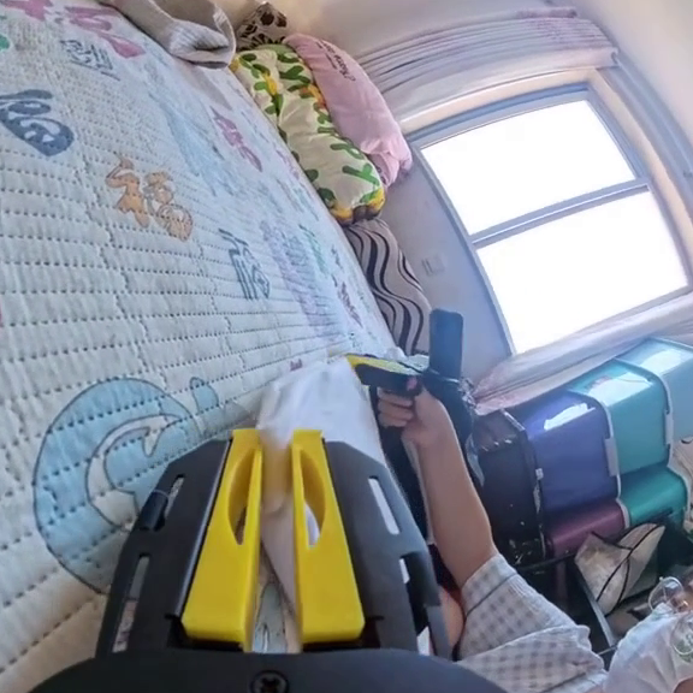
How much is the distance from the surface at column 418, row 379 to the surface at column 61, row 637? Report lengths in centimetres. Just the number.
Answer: 43.4
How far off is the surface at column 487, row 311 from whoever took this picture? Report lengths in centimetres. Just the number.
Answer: 194.6
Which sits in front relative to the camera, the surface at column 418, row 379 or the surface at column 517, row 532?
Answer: surface at column 418, row 379
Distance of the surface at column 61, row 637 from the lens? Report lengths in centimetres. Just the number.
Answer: 5.1
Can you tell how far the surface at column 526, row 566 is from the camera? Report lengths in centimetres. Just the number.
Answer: 115.9
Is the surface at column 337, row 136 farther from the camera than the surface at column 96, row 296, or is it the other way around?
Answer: surface at column 337, row 136
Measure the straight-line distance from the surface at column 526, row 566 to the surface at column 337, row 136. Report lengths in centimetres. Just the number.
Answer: 204.7
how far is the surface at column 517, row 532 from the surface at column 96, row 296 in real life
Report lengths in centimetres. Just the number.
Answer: 160.7
